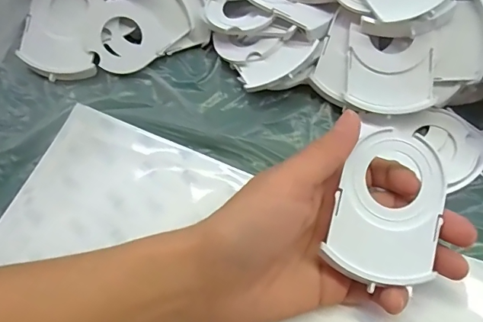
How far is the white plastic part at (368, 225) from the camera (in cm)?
21.8
